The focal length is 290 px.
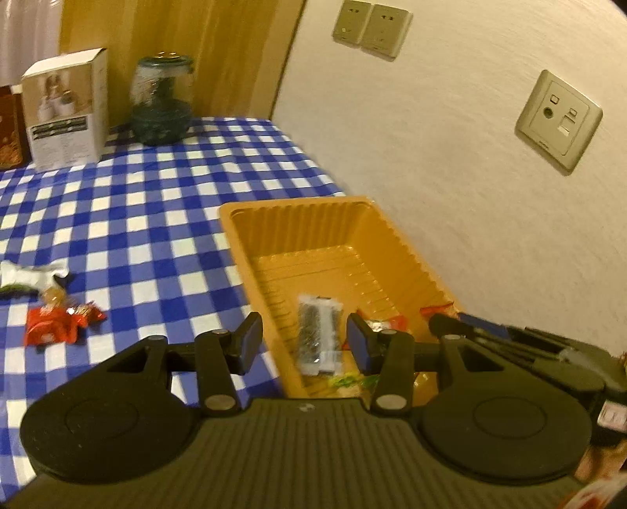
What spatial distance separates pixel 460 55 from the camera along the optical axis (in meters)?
0.275

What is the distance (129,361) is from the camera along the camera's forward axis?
7.3 cm

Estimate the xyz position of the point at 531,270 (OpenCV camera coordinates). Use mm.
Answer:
(263, 27, 263)

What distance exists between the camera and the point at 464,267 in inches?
13.48

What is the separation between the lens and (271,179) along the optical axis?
481 mm

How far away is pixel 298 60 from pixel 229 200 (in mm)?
382

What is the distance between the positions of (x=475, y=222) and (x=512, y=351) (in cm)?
23.6

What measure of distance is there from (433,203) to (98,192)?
48.0cm

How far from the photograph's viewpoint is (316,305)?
291 millimetres

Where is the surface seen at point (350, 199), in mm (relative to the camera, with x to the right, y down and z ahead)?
(60, -63, 377)

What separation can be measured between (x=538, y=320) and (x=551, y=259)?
0.251 feet

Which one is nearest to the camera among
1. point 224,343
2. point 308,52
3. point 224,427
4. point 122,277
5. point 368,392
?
point 224,427

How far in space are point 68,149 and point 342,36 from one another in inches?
20.25

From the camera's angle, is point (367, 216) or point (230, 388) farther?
point (367, 216)

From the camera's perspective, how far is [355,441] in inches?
1.90

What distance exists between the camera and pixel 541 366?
0.102 meters

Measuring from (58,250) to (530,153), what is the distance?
56.1 cm

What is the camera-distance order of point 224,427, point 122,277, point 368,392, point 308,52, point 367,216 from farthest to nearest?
point 308,52 → point 367,216 → point 122,277 → point 368,392 → point 224,427

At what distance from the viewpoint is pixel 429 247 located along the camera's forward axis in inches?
15.21

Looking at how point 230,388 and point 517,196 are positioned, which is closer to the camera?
point 230,388

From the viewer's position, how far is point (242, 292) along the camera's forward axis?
307 mm

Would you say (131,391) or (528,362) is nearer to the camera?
(131,391)

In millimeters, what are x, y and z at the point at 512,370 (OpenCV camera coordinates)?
(59, 35, 61)
